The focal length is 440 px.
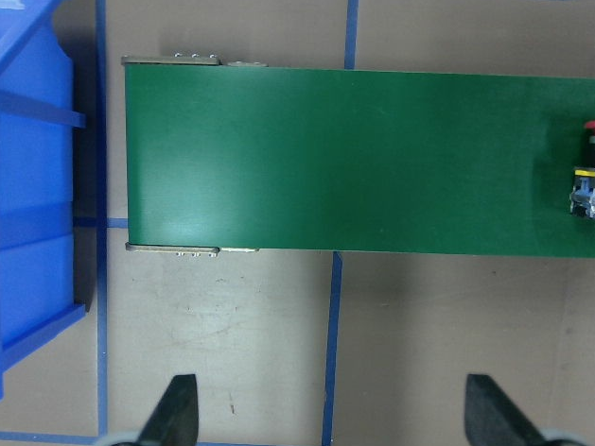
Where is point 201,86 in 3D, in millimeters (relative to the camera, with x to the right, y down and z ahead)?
(-79, -113, 363)

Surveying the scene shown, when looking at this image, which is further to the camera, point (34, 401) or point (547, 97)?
point (34, 401)

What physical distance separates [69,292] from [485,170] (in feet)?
1.34

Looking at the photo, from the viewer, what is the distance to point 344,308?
1.488 ft

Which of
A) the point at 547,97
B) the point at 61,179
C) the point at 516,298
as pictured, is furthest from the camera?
the point at 516,298

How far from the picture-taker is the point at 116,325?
45.7cm

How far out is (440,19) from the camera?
16.56 inches

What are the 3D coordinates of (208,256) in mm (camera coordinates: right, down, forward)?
(-91, 34, 448)

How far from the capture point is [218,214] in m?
0.37

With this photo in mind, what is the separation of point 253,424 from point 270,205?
0.824 feet

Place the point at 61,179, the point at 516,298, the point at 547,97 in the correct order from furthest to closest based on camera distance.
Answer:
the point at 516,298, the point at 61,179, the point at 547,97

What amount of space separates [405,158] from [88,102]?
0.31 m

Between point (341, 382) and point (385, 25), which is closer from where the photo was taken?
point (385, 25)

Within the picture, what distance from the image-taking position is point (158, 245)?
376 millimetres

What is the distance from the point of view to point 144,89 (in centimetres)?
36.2

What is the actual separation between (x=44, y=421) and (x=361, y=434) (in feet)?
1.12

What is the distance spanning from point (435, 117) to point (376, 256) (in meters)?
0.15

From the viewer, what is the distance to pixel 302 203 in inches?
14.71

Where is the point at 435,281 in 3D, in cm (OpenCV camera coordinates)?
(14.2, 6.0, 45.0)

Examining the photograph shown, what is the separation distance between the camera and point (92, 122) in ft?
1.42

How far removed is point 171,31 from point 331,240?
0.25m

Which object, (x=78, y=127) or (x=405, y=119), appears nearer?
(x=405, y=119)

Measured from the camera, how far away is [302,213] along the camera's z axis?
37.4cm
